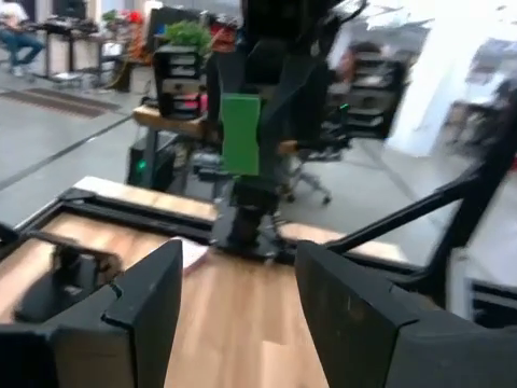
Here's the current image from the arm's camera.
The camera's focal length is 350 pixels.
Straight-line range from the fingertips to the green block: 10.3 centimetres.
